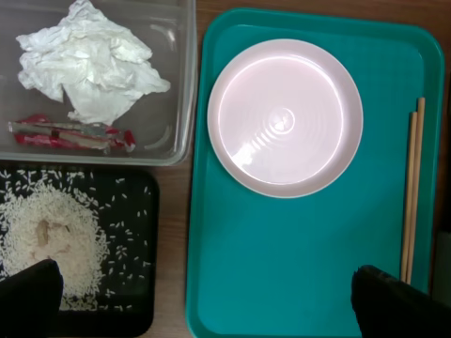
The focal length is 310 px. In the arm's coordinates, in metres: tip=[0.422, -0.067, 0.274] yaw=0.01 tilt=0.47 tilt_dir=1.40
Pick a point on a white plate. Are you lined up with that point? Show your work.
White plate: at (286, 104)
Where the gripper would land: (186, 197)
Gap right in the image ~ 0.122 m
Gap up in the image ~ 0.117 m
Image right, in the arm's axes = (cos(yaw), sin(yaw)) = (cos(0.01), sin(0.01)) = (1.000, 0.010)
Image up, in the arm's axes = (-sin(yaw), cos(yaw)) = (-0.010, 1.000)
Move = gap right * image right + gap up * image up = 0.122 * (1.000, 0.010) + 0.117 * (-0.010, 1.000) = (0.121, 0.118) m
Target = tip + move = (0.422, -0.067) + (0.121, 0.118) = (0.543, 0.051) m
Distance to move = sqrt(0.121**2 + 0.118**2) = 0.169 m
Lined up (within 0.02 m)? 0.169 >= 0.02, so no
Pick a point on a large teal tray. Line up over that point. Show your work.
Large teal tray: at (279, 250)
Where the gripper would land: (186, 197)
Gap right in the image ~ 0.117 m
Gap up in the image ~ -0.065 m
Image right, in the arm's axes = (cos(yaw), sin(yaw)) = (cos(0.01), sin(0.01)) = (1.000, 0.010)
Image up, in the arm's axes = (-sin(yaw), cos(yaw)) = (-0.010, 1.000)
Move = gap right * image right + gap up * image up = 0.117 * (1.000, 0.010) + (-0.065) * (-0.010, 1.000) = (0.118, -0.064) m
Target = tip + move = (0.422, -0.067) + (0.118, -0.064) = (0.540, -0.131) m
Distance to move = sqrt(0.118**2 + (-0.064)**2) = 0.134 m
Lined up before moving (within 0.02 m)? 0.134 >= 0.02, so no
